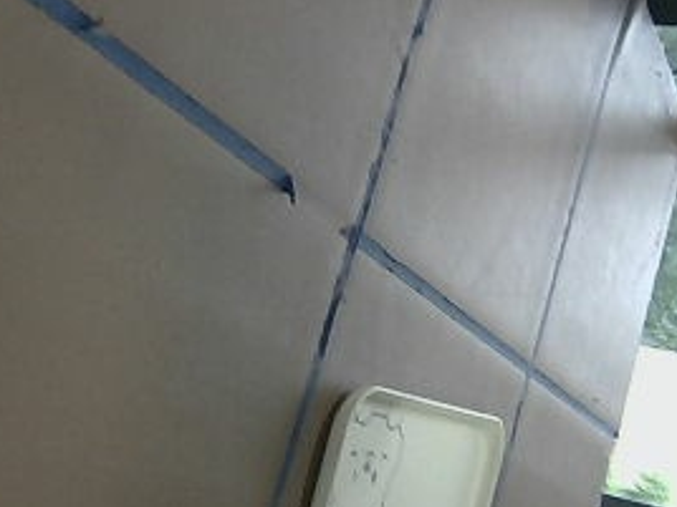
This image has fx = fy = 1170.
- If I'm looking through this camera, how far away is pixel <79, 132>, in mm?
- 466mm
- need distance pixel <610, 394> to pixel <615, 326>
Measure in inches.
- 3.4in
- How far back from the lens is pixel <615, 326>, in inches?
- 51.2in
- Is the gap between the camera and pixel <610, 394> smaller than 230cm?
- Yes
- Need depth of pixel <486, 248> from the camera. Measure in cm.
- 89.1cm
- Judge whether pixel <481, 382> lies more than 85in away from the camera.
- No
